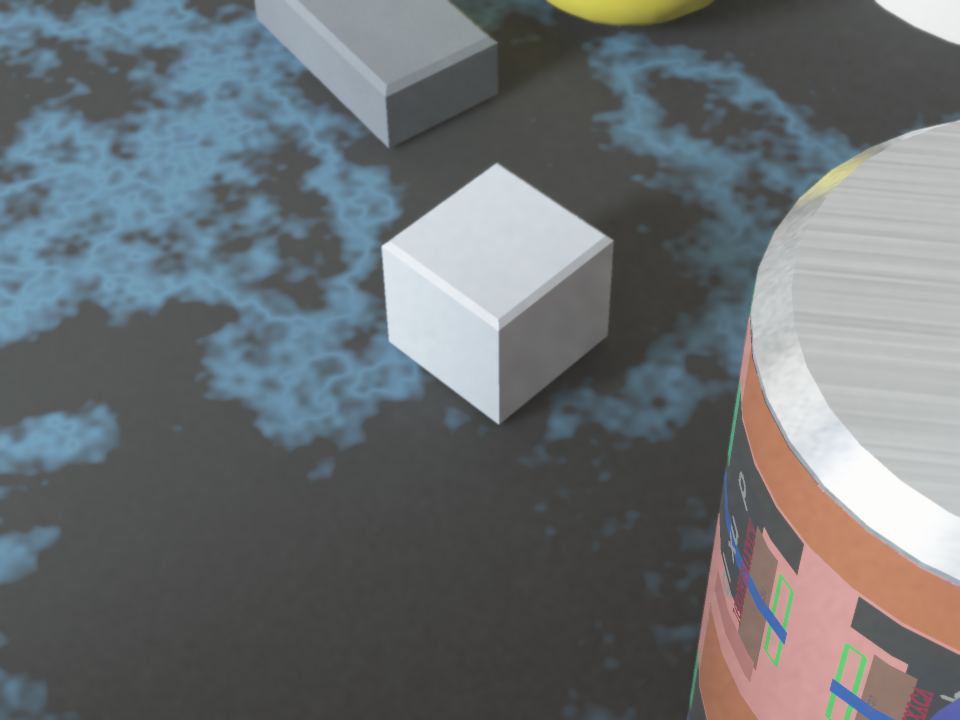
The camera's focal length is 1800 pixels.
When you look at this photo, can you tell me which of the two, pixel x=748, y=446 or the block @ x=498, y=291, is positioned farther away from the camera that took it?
block @ x=498, y=291
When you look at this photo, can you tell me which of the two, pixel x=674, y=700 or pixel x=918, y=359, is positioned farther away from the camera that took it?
pixel x=674, y=700
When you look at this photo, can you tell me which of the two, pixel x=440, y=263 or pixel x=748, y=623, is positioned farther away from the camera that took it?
pixel x=440, y=263
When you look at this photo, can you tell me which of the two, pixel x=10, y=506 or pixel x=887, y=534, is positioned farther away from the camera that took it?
pixel x=10, y=506
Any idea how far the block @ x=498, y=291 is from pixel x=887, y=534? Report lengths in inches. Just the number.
5.4
